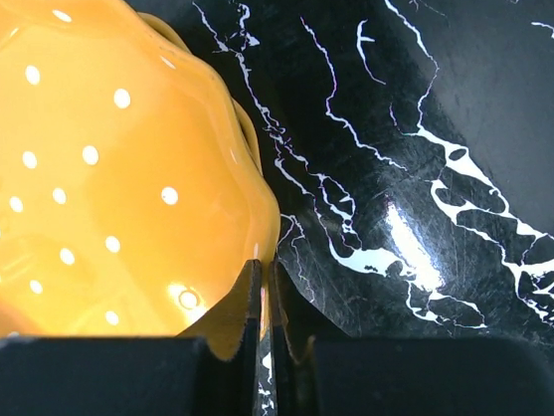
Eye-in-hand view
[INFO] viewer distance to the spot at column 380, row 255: 19.5 cm
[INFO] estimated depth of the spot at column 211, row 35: 17.6 cm
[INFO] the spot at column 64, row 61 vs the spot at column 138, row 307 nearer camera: the spot at column 64, row 61
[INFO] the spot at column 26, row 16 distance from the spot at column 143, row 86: 5.3 cm
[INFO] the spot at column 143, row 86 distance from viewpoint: 15.1 cm
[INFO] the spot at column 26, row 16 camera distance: 15.0 cm
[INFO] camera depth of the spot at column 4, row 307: 20.5 cm
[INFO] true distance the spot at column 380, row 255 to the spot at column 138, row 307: 12.3 cm
